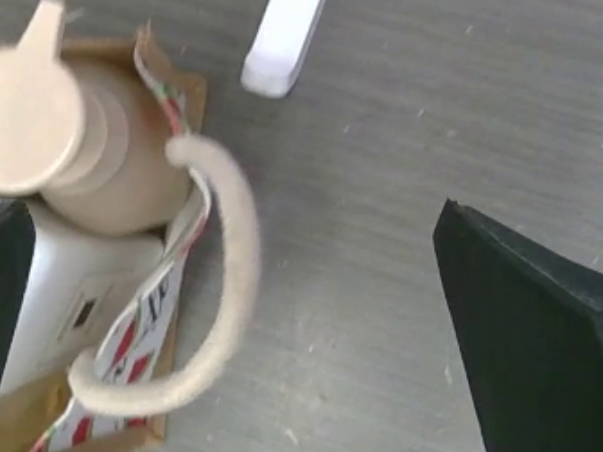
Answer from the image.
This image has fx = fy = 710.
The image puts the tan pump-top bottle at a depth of 8.9 inches.
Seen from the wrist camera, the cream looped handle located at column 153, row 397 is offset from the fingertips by 0.9 inches to the left.
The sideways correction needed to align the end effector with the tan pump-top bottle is 2.0 inches to the left.
